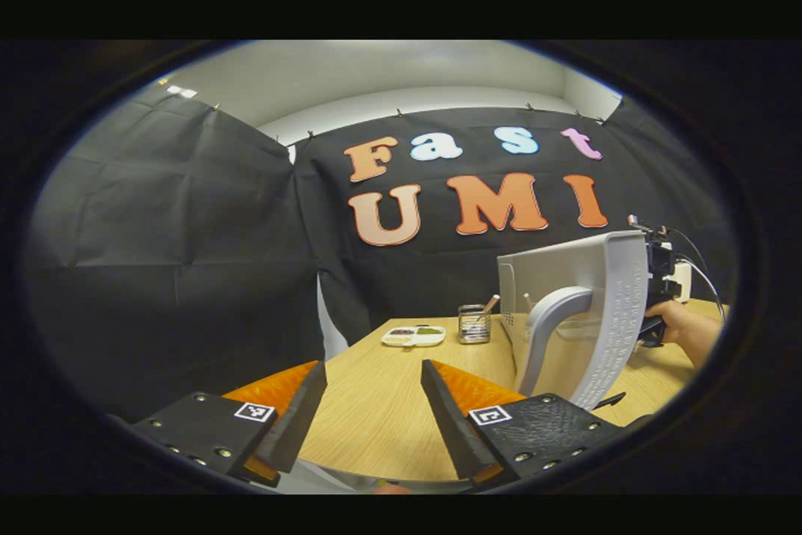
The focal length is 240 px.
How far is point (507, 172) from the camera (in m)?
0.833
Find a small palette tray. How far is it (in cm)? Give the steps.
Pixel: (405, 336)
Edges: (381, 337), (445, 334)
Apparent span = sqrt((445 - 381)**2 + (337 - 334)**2) = 64 px
True span ~ 17.3 cm
Distance from the camera = focal length * true span / apparent span = 240 * 17.3 / 64 = 64.9 cm
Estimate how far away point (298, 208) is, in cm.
121.5
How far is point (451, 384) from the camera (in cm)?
10.6
